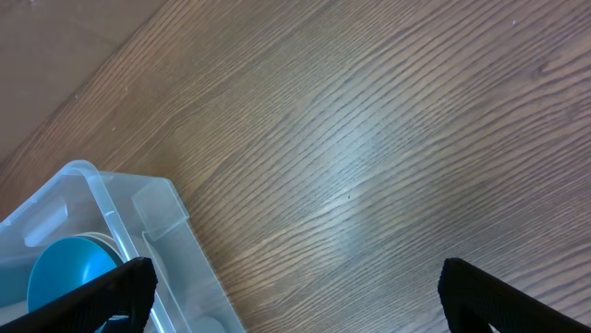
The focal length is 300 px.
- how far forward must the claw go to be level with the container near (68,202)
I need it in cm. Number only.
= 23.3
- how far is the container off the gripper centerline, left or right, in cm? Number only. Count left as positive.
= +27.1
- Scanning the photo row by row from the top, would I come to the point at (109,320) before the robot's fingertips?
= no
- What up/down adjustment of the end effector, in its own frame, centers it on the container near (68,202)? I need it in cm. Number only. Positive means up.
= -11.7
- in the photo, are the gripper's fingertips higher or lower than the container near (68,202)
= lower
